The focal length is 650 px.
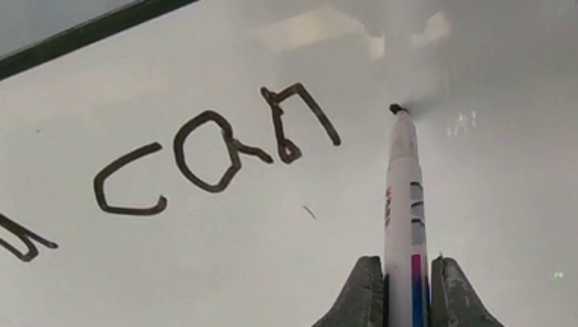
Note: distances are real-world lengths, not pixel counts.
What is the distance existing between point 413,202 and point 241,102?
0.070 m

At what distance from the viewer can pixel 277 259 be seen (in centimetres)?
23.9

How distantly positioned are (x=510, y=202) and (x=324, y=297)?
8.1 cm

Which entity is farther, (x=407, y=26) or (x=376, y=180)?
(x=376, y=180)

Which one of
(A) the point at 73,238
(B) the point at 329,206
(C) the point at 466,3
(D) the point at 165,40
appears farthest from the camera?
(A) the point at 73,238

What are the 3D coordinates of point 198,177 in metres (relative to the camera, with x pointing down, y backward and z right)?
(0.005, -0.222, -0.028)

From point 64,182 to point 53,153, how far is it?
0.037ft

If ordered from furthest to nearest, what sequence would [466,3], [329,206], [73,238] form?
[73,238], [329,206], [466,3]

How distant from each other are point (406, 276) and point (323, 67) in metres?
0.083

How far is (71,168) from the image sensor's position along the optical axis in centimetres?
22.7

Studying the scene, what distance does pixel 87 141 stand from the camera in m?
0.220

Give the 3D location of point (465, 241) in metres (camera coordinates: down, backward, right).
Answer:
(0.028, -0.223, 0.062)

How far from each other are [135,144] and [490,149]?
112mm

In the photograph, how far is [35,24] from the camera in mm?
458

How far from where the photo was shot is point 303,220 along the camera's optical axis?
227 mm

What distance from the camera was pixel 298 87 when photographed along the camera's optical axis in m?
0.198

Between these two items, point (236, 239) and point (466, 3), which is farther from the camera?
point (236, 239)

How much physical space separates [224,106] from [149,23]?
0.031 m

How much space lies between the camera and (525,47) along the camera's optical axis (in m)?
0.179

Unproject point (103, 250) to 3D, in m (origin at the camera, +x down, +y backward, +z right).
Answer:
(0.031, -0.247, -0.064)

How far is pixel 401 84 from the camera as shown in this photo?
192 mm

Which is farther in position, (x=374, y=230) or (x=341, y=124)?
(x=374, y=230)

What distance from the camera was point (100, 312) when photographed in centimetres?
26.7
